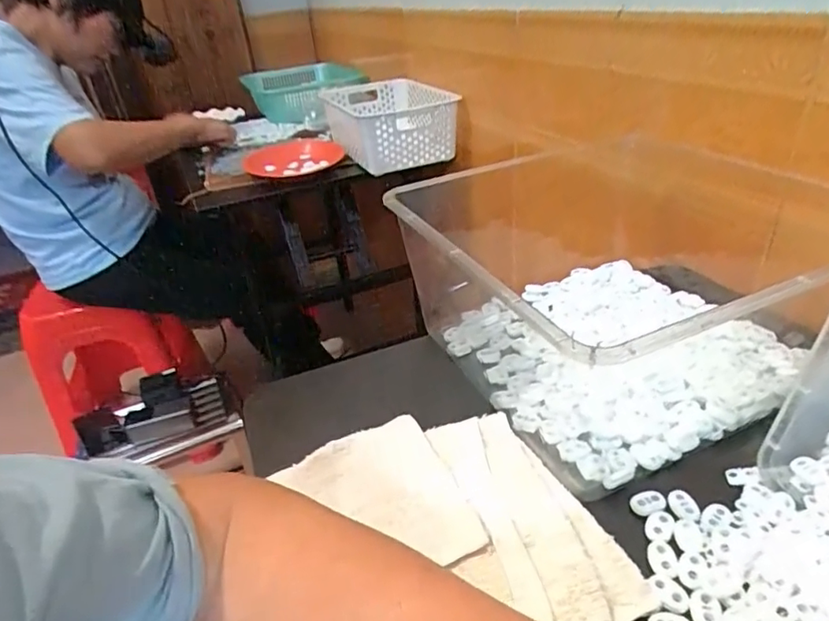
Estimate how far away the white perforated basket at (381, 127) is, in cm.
112.0
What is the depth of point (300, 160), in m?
1.070
